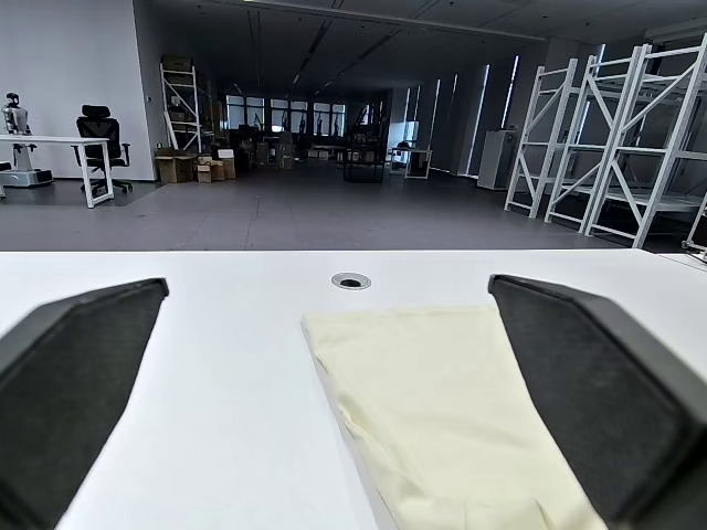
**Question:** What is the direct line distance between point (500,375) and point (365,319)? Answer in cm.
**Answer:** 14.6 centimetres.

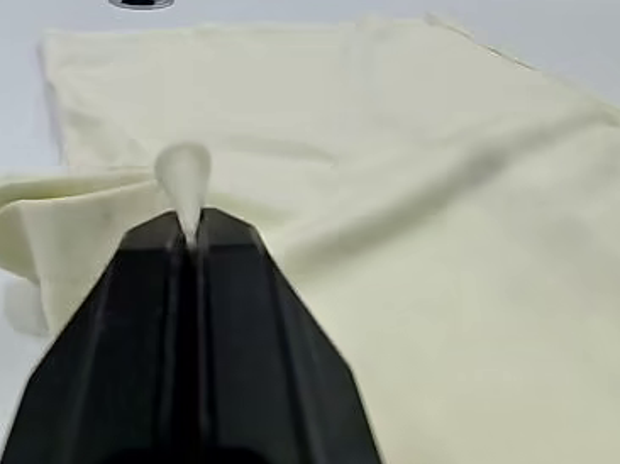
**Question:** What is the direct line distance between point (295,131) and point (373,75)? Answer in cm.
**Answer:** 12.2 centimetres.

